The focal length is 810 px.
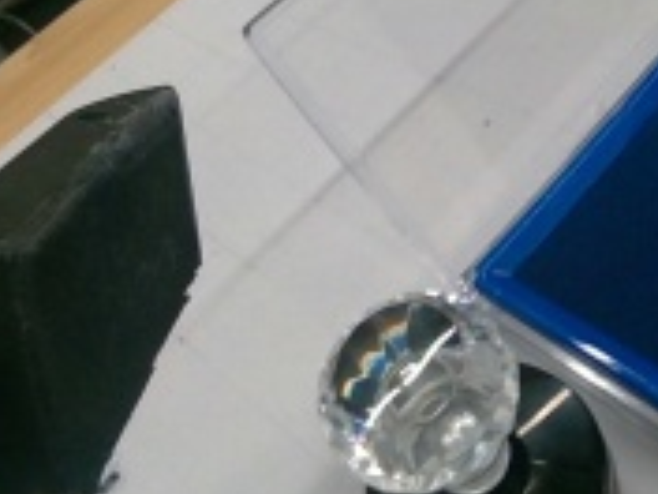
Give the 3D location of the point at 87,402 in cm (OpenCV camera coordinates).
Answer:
(-2.2, 1.4, 8.2)

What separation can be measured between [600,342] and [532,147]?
8.0 centimetres

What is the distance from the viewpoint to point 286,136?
292 millimetres

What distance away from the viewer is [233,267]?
0.871 feet

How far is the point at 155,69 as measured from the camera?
1.141 ft

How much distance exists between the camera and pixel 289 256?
25.9 centimetres

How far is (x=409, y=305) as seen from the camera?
13.8cm

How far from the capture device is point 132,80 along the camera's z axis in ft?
1.148

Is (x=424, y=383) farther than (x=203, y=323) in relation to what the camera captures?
No

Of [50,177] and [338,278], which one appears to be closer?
[50,177]

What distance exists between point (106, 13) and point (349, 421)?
1.125ft

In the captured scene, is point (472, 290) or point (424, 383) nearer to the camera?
point (424, 383)

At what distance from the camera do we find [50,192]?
0.080 metres

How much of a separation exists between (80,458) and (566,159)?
0.185 m

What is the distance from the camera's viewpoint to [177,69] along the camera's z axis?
13.47 inches

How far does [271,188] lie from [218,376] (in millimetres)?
68

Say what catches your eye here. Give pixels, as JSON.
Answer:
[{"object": "clear faceted knob", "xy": [424, 394]}]

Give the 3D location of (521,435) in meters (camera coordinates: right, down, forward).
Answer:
(0.041, 0.040, 0.169)
